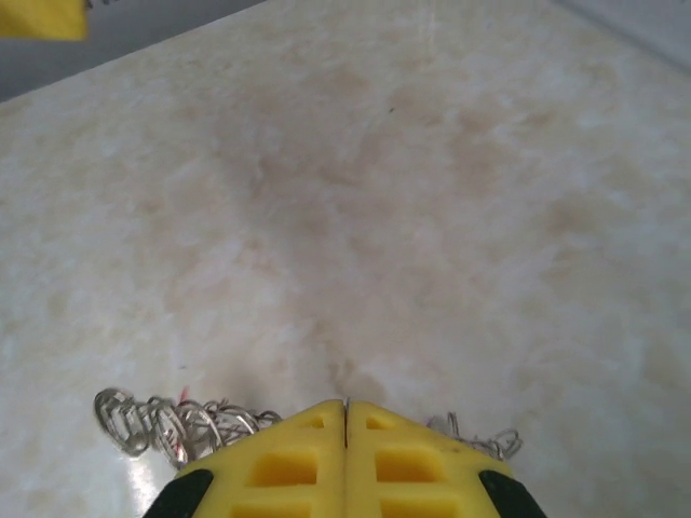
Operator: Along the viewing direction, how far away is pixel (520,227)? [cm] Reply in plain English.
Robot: In this image, the depth of pixel (520,227) is roughly 34 centimeters.
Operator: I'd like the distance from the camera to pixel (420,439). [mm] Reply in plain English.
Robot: Along the camera's viewing axis, pixel (420,439) is 73 millimeters out.
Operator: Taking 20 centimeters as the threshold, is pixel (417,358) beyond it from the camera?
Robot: Yes.
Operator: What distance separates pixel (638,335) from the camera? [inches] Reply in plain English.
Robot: In camera coordinates, pixel (638,335) has a depth of 11 inches.
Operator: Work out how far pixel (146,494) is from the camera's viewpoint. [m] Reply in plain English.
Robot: The distance from the camera to pixel (146,494) is 0.26 meters.
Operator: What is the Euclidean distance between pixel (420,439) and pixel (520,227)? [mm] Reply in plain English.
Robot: The Euclidean distance from pixel (420,439) to pixel (520,227) measures 300 millimeters.
